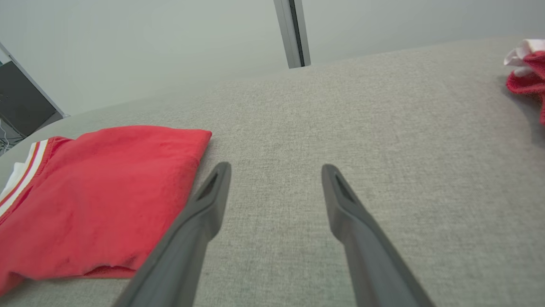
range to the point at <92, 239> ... 16.5 centimetres
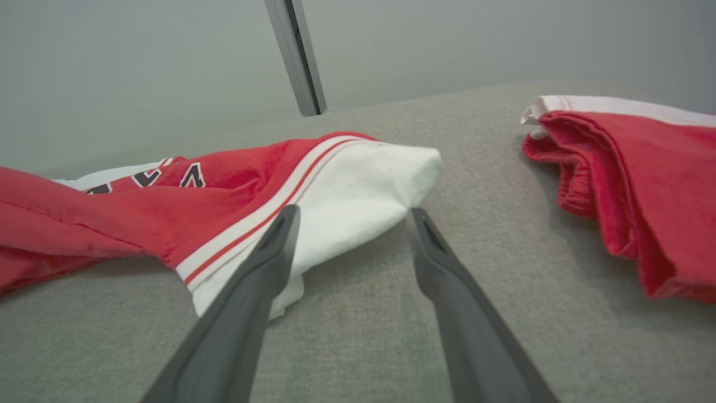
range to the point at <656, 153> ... 12.0 centimetres
